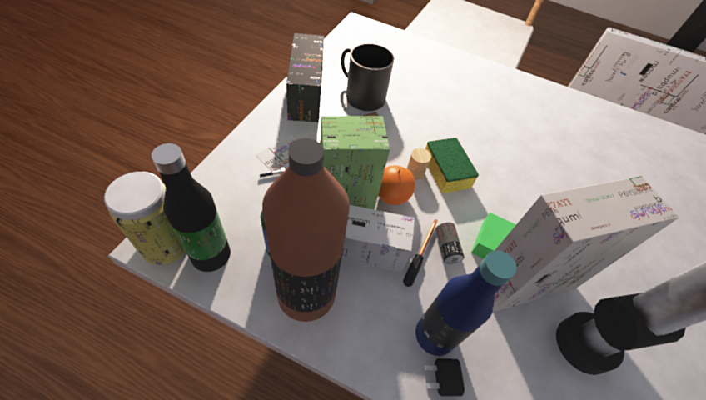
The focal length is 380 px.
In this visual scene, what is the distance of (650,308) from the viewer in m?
0.42

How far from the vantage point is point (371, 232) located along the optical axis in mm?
557

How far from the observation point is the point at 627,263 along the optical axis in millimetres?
658

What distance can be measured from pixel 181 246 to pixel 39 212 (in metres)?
1.17

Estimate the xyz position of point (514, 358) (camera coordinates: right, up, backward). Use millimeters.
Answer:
(232, -228, -543)

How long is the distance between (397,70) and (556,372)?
706 mm

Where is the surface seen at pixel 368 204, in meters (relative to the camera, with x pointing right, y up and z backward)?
(0.026, -0.008, -0.638)

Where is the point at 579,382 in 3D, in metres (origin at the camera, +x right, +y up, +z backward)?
(0.319, -0.258, -0.532)

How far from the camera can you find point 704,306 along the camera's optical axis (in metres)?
0.37

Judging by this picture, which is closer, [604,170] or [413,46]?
[604,170]

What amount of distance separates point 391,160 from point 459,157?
0.13 metres

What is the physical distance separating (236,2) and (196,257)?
7.344ft

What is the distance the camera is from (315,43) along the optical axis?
793 mm

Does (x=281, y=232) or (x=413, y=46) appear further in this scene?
(x=413, y=46)

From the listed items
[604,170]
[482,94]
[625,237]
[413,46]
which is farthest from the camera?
[413,46]

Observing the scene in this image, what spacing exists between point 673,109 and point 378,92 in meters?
1.48

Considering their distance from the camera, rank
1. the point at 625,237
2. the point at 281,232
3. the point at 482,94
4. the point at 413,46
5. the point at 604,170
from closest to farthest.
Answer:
1. the point at 281,232
2. the point at 625,237
3. the point at 604,170
4. the point at 482,94
5. the point at 413,46

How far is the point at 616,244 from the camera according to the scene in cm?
46.2

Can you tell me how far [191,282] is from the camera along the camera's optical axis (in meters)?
0.56

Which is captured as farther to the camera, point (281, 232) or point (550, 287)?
point (550, 287)

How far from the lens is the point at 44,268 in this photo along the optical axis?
1233 millimetres

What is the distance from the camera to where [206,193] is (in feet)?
1.55

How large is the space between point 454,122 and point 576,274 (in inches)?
16.33
